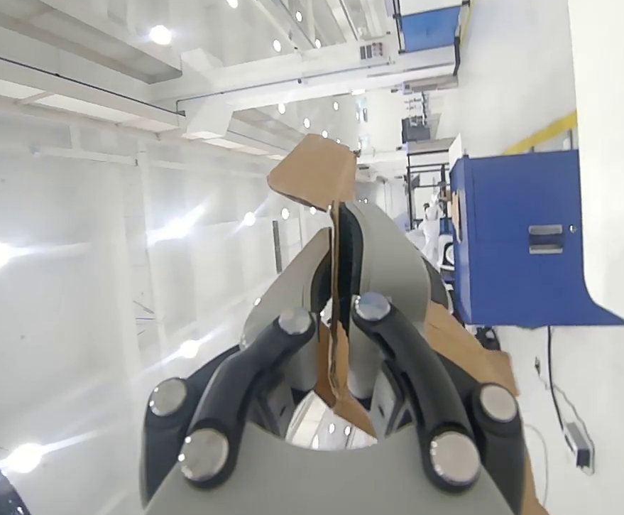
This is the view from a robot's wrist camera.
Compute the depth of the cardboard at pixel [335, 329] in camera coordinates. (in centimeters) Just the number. 11.1
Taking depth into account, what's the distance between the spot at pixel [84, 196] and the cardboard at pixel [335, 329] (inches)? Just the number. 175.4
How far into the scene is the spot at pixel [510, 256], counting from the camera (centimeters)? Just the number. 117.6
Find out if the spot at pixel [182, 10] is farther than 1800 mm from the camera yes
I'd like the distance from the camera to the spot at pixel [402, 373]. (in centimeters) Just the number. 7.6
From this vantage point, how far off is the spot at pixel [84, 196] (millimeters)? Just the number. 3725
